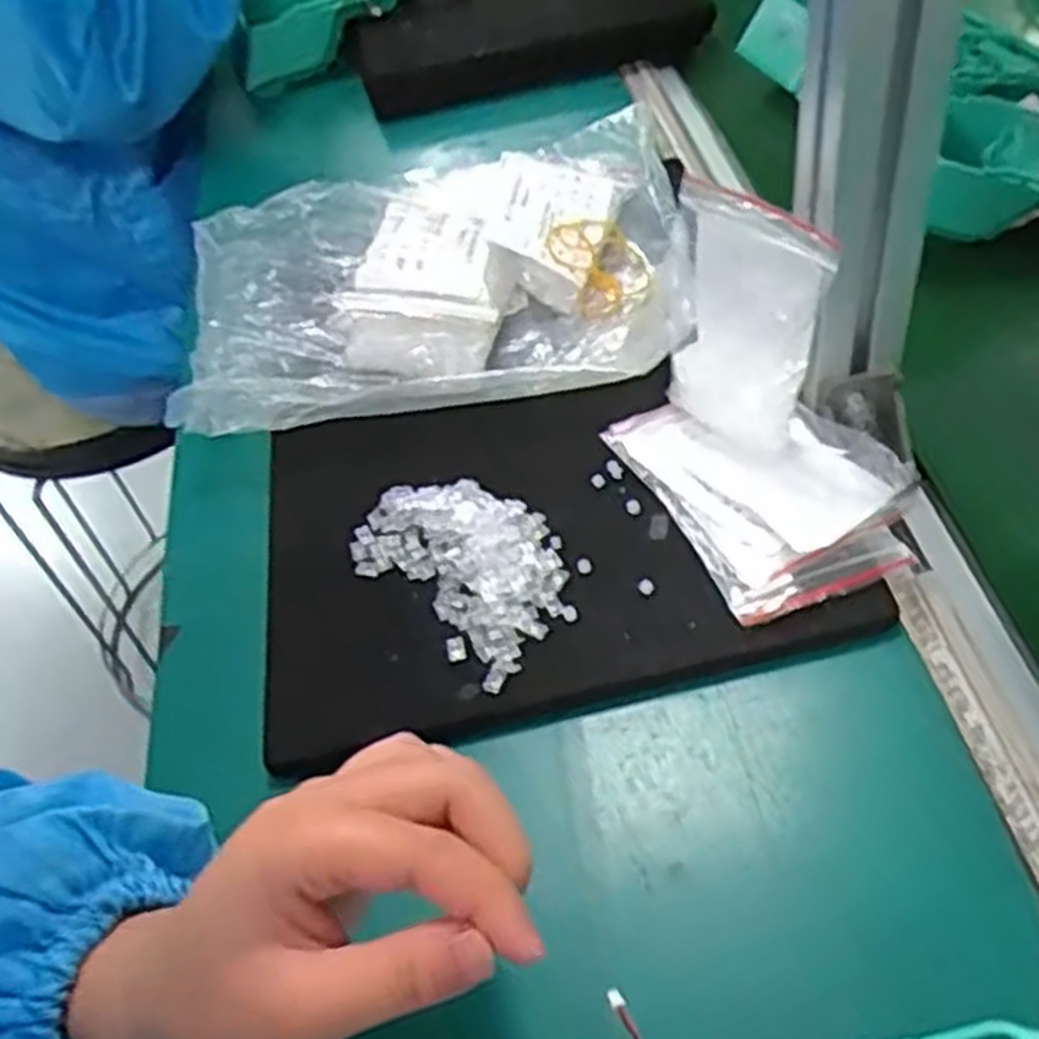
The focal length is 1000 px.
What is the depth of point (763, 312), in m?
0.410
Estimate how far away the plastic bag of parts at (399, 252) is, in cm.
53.4
